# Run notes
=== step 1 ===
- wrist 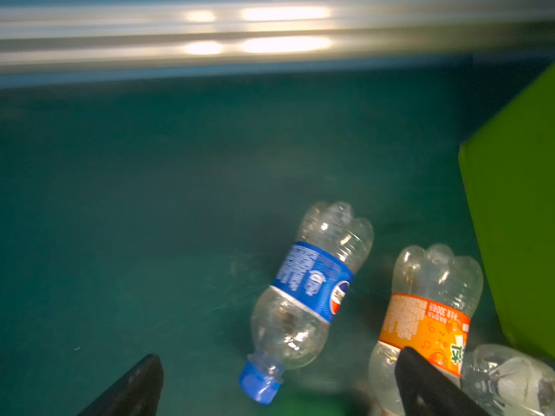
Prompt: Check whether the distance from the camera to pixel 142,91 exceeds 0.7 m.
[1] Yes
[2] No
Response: 2

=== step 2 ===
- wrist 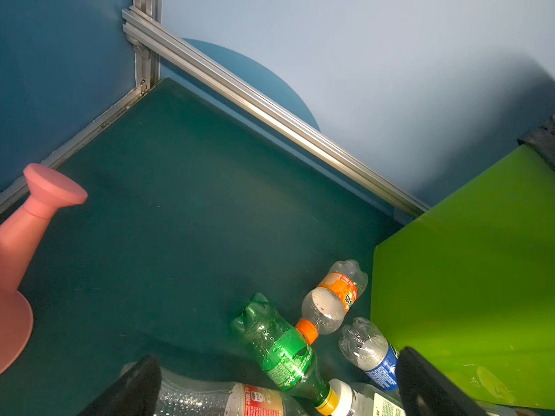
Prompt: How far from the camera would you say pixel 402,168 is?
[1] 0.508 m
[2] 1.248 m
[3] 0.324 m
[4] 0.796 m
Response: 1

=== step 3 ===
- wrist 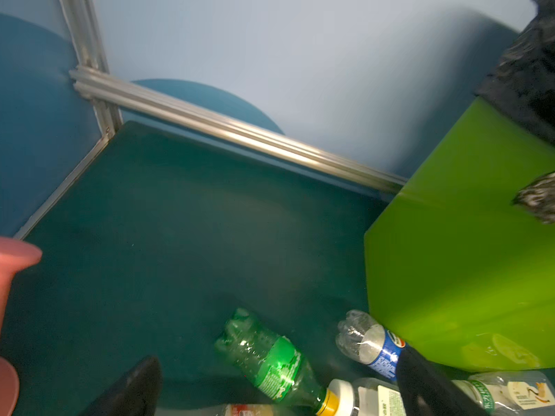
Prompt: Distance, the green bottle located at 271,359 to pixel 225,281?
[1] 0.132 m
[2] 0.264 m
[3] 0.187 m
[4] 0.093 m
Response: 1

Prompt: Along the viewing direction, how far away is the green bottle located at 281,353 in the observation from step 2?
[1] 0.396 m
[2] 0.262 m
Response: 2

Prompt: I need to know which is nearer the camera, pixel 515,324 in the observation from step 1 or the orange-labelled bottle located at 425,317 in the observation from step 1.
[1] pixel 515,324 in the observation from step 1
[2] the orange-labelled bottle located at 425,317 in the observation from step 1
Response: 2

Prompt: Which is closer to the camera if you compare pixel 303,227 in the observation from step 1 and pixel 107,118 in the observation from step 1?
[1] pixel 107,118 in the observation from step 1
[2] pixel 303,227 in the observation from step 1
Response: 2

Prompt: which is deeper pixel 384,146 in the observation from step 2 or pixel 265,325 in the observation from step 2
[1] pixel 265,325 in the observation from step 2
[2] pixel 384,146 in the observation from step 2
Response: 2

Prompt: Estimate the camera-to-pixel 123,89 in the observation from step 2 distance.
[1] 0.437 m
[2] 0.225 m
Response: 1

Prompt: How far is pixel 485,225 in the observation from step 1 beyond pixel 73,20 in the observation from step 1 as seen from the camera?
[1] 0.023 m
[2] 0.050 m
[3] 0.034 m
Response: 2

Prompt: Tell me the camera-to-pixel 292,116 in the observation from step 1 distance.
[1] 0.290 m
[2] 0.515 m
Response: 1

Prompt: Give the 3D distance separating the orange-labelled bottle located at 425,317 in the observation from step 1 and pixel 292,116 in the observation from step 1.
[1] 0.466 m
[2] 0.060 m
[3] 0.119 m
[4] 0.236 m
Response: 4

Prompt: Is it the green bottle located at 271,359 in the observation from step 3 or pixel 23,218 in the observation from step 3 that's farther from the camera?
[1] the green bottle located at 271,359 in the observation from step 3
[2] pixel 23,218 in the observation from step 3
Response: 2

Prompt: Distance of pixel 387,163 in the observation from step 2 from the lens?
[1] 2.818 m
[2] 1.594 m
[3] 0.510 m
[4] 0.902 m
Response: 3

